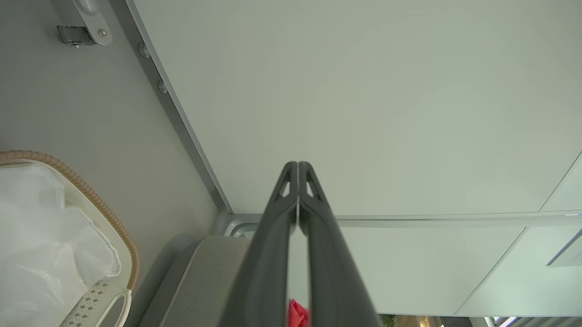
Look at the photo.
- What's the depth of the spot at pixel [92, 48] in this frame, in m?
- 0.464 meters.
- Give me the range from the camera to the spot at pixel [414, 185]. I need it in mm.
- 706 millimeters.
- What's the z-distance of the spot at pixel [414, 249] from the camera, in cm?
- 90.8 centimeters.
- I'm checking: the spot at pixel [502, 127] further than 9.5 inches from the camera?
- Yes.
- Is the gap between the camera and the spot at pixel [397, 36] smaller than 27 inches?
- Yes.
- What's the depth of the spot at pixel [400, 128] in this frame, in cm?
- 59.0 centimeters.
